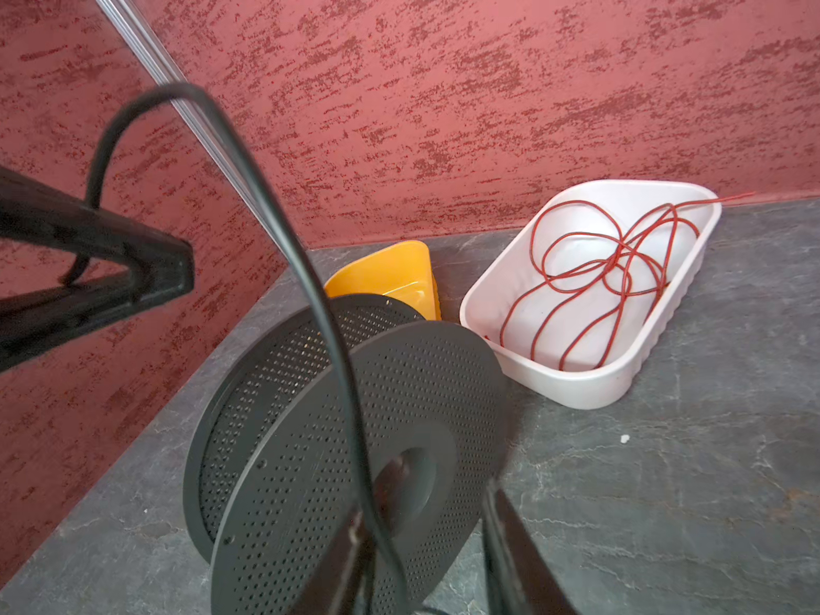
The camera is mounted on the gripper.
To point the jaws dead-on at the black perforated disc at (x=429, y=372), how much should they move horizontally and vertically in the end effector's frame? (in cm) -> 0.4 cm right; 3.4 cm down
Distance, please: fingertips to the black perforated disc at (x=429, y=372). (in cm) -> 10.6 cm
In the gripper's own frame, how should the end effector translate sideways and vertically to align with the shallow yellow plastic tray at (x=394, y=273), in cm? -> 3.9 cm left; 10.7 cm down
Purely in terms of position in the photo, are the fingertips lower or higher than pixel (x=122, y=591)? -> higher
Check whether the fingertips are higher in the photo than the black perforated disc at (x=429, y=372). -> no
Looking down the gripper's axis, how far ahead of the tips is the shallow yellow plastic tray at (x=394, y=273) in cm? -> 42.1 cm
